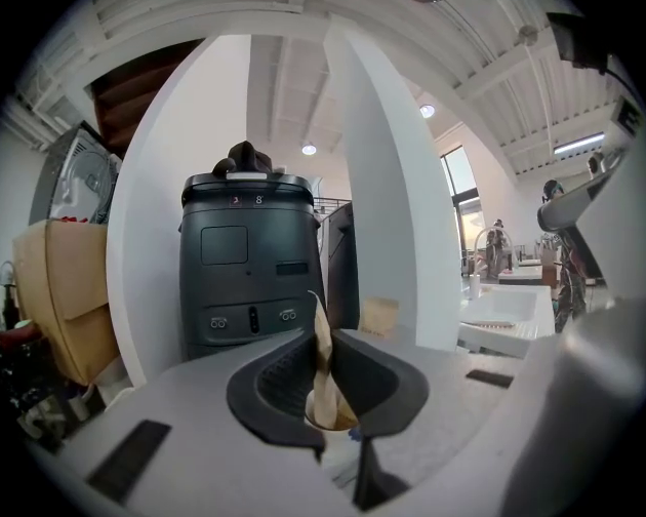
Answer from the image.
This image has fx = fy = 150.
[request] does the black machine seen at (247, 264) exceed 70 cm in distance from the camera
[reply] no
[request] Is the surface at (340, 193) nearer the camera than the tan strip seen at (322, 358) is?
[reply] no
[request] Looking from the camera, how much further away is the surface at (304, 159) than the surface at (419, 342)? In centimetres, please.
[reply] 512.8 cm
